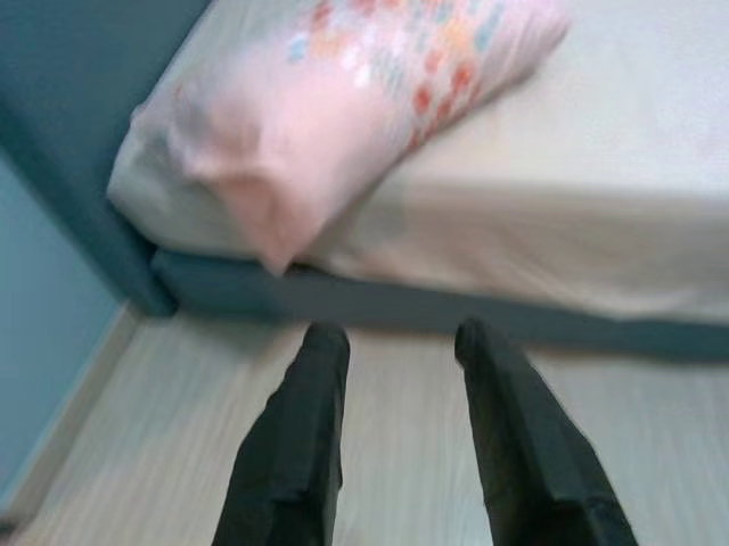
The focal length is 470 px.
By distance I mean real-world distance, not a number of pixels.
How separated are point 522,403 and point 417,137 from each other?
1.952ft

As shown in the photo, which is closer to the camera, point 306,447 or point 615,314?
point 306,447

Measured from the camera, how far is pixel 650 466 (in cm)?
77.0

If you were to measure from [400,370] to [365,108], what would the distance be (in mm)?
519

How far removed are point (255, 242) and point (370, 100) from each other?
241 millimetres

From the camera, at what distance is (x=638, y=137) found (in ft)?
2.236

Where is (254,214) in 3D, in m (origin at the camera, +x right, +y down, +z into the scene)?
(-0.145, -0.074, 0.591)

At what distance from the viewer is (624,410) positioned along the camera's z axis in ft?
2.742

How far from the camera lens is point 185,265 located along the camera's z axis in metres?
0.866

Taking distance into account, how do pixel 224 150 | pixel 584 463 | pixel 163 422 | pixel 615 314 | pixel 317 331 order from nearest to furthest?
pixel 584 463 → pixel 317 331 → pixel 224 150 → pixel 615 314 → pixel 163 422

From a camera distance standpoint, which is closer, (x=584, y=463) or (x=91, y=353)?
(x=584, y=463)

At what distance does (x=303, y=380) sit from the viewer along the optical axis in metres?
0.079

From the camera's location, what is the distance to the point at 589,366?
2.924 ft

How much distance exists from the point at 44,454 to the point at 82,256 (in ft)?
1.167

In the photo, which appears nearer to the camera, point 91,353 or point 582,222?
point 582,222

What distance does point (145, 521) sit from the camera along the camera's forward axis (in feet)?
2.538

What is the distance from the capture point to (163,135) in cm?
65.6

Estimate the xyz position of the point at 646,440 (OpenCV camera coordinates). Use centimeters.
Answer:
(47.7, 29.0, 79.8)

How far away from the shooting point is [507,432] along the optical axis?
0.073m

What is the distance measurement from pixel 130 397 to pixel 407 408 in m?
0.551

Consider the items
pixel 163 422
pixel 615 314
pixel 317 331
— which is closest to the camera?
pixel 317 331

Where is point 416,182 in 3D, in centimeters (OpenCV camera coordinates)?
(6.5, -12.4, 64.0)

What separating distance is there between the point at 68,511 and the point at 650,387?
3.475 ft
